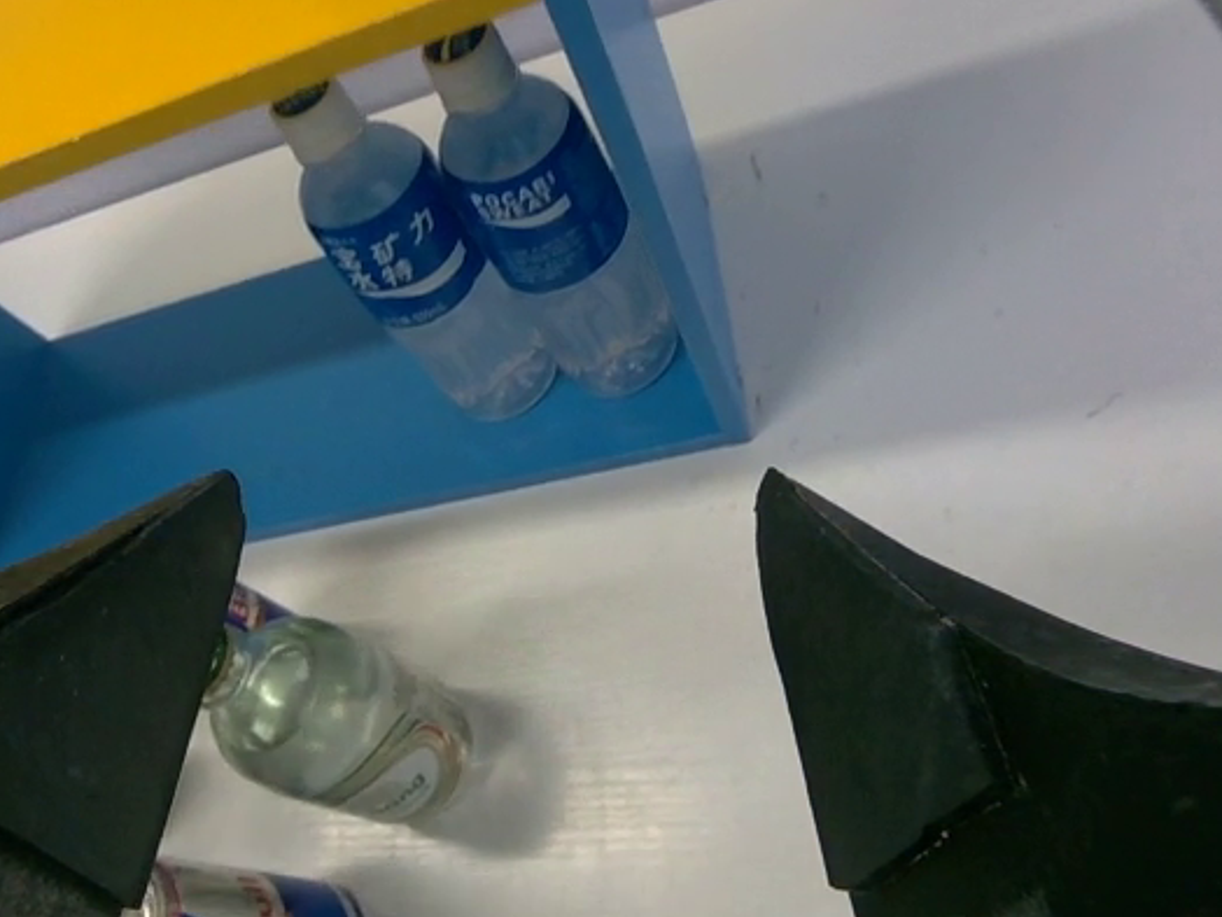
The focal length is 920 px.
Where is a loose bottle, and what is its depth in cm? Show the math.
Pixel: (334, 722)
Opposite edges: (306, 802), (367, 633)
Size in the image = √((367 − 306)² + (802 − 633)²) = 180 px
Actual size ≈ 6.3 cm
Depth = focal length × actual size ÷ size in the image = 920 × 6.3 ÷ 180 = 32.2 cm
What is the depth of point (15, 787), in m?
0.09
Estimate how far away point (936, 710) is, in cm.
8.1
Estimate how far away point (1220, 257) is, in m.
0.41
